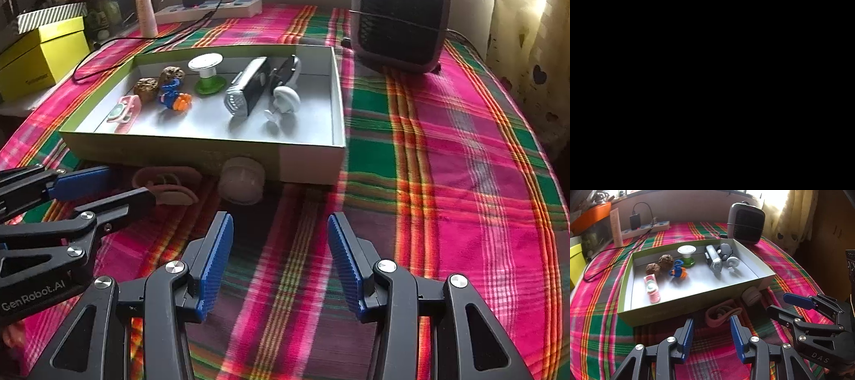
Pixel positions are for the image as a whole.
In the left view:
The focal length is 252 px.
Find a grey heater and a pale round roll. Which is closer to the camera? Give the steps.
Grey heater: pixel (401, 16), depth ≈ 22.3 cm
Pale round roll: pixel (241, 183), depth ≈ 14.0 cm
Depths: 14.0 < 22.3
Answer: pale round roll
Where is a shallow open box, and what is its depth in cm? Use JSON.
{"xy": [304, 163], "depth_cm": 14.9}
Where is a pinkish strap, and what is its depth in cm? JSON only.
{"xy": [167, 187], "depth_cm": 14.7}
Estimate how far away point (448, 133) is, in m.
0.193
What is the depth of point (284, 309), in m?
0.112
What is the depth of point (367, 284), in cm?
7.0
